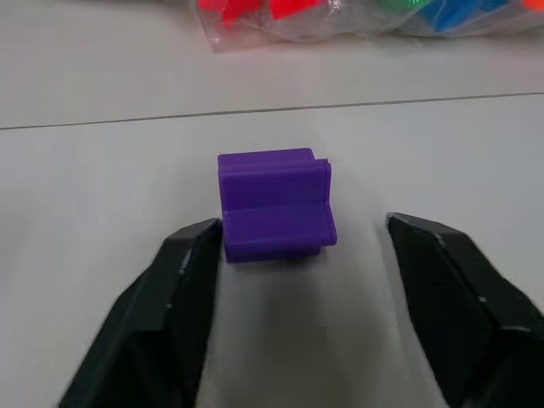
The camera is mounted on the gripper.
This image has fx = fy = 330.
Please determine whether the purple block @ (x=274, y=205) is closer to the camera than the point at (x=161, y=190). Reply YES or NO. YES.
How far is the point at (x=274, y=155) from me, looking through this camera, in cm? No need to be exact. 10 centimetres.
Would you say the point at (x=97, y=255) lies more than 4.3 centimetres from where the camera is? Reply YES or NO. YES.
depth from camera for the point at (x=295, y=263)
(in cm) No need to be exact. 10 centimetres.
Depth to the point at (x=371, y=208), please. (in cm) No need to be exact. 11 centimetres.
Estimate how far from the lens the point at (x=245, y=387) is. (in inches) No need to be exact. 3 inches.
